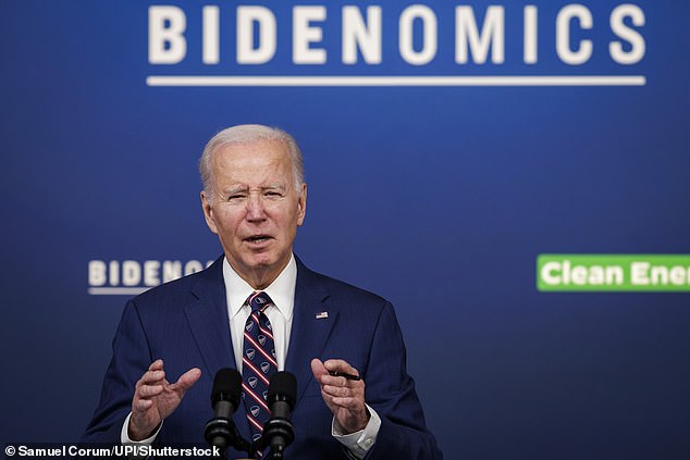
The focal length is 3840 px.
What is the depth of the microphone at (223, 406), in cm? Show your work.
Edges: (224, 368), (222, 455)
Physical size across the view ≈ 13.5 cm
Size in pixels = √((224 - 222)² + (455 - 368)²) = 87 px
Distance = focal length × physical size / size in pixels = 3840 × 13.5 / 87 = 595.9 cm
